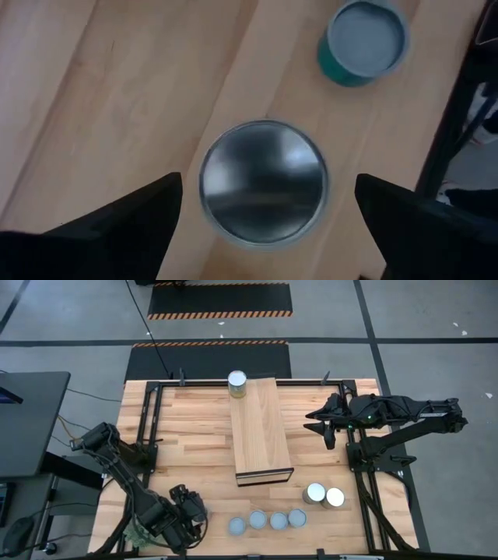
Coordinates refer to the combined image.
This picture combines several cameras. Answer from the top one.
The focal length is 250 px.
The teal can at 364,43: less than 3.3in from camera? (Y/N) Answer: N.
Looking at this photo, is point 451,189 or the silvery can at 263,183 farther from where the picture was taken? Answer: Point 451,189.
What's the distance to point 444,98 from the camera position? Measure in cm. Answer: 23.2cm.
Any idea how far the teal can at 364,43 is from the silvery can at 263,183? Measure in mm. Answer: 155mm.
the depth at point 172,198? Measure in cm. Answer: 9.4cm.
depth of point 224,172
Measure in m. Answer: 0.129m.
